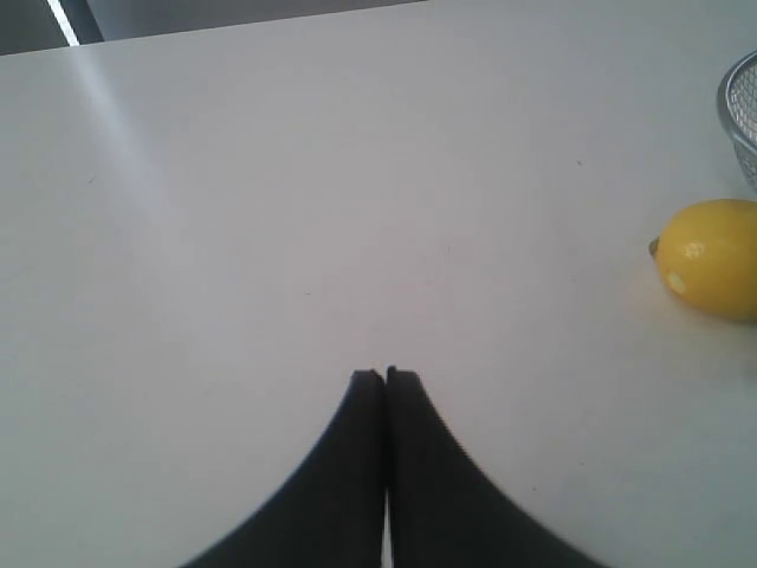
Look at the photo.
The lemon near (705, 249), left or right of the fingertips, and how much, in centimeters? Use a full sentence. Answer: With respect to the gripper tips, the lateral displacement of the lemon near (705, 249) is 14.5 cm to the right.
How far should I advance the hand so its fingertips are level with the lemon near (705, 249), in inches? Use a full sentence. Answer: The forward offset of the lemon near (705, 249) from the gripper's fingertips along the gripper's axis is 5.8 in.
